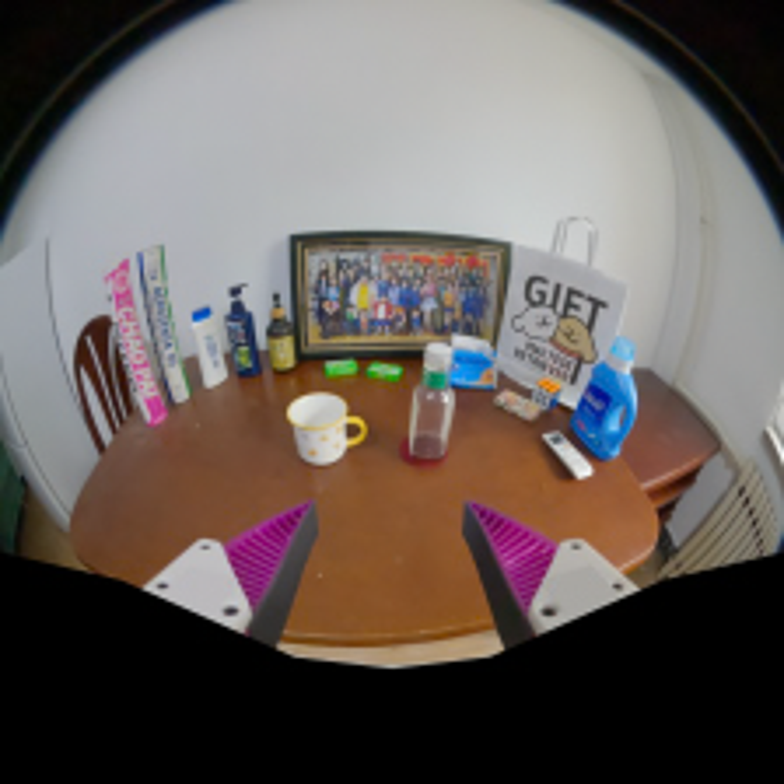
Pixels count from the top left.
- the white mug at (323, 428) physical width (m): 0.12
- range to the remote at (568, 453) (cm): 51
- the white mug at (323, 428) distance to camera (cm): 46
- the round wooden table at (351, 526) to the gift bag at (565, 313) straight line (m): 0.62
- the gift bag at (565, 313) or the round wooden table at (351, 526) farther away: gift bag
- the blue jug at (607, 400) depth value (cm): 50
